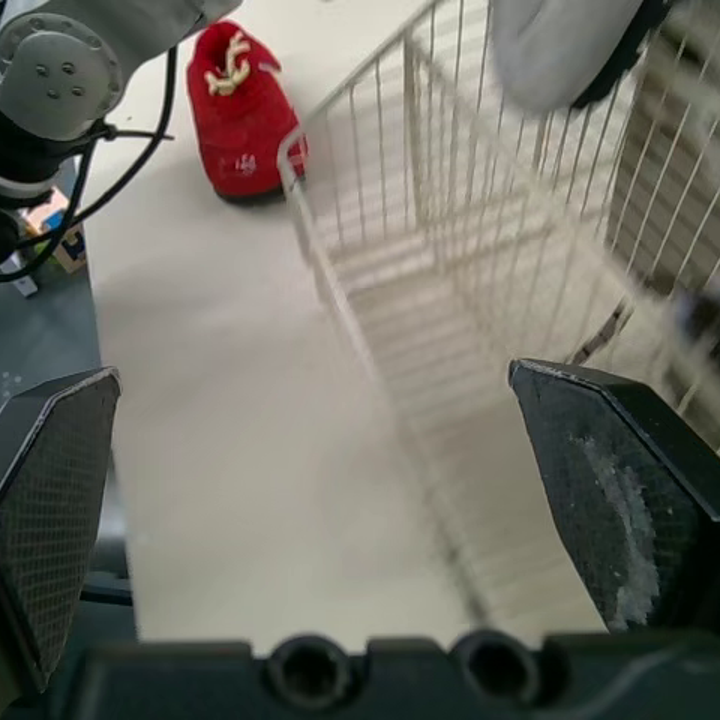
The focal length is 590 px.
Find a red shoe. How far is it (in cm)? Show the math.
Location: (245, 116)
Endpoints: (193, 119), (288, 101)
Size in pixels = sqrt((288 - 193)^2 + (119 - 101)^2) = 97 px
Actual size: about 6.9 cm
Distance from the camera = focal length * actual size / size in pixels = 590 * 6.9 / 97 = 42.0 cm
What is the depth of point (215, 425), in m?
0.327
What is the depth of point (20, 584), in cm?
6.5
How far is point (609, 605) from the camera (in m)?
0.074
